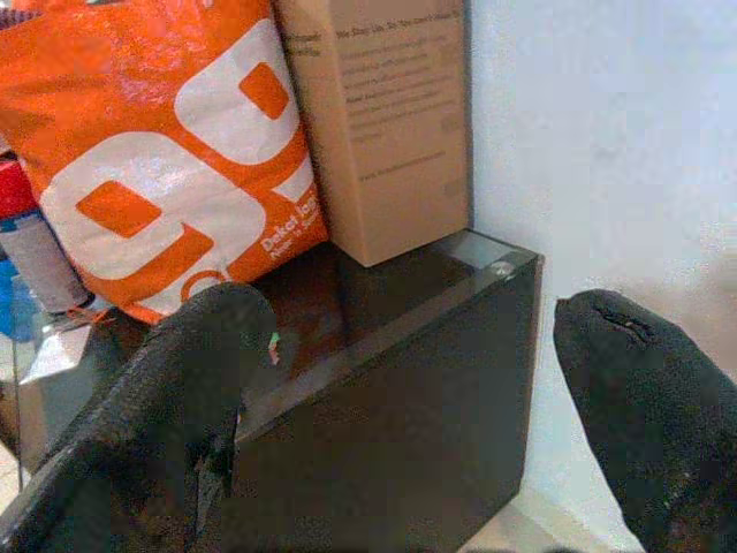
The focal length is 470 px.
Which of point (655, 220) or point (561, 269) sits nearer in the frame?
point (655, 220)

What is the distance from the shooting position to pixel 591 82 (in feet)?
1.505

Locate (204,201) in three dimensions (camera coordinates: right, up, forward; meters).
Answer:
(-0.177, 0.080, 0.491)

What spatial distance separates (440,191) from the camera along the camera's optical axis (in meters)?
0.591

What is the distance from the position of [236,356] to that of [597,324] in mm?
66

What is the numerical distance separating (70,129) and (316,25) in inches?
9.82

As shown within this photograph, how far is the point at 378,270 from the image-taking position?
1.915 ft

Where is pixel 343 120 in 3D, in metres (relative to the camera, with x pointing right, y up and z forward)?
(-0.030, 0.165, 0.491)

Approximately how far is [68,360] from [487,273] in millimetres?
474

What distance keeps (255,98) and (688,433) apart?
19.83 inches

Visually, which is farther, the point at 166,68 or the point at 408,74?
the point at 408,74

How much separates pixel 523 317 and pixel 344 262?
0.244 metres

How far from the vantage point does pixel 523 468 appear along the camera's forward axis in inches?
32.06

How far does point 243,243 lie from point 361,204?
142 mm

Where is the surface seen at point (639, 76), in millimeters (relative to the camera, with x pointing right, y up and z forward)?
(246, 184, 423)

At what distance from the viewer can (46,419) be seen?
0.425 metres

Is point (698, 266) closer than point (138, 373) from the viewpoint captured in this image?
No

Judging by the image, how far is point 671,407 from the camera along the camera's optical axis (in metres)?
0.066

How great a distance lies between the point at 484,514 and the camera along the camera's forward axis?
0.784 m

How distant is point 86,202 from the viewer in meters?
0.445

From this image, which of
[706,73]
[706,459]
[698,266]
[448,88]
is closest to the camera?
[706,459]

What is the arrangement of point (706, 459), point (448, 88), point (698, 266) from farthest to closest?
point (448, 88)
point (698, 266)
point (706, 459)

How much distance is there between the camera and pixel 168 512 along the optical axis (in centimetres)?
6.3
